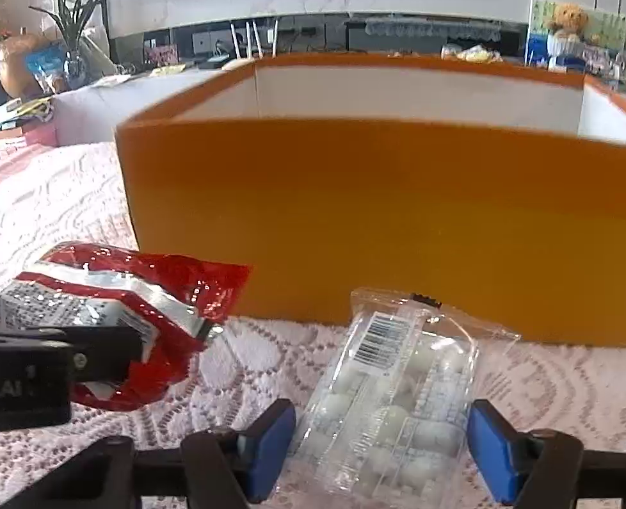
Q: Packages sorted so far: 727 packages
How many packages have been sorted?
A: So far, 727 packages have been sorted.
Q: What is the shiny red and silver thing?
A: A snack-style packet
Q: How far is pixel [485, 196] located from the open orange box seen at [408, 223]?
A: ~3.7 cm
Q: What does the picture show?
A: A gripper with blue-tipped fingers is around a clear plastic package on a lace-patterned cloth, with a shiny red packet and an open orange box nearby.
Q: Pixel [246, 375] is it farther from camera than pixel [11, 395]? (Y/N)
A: Y
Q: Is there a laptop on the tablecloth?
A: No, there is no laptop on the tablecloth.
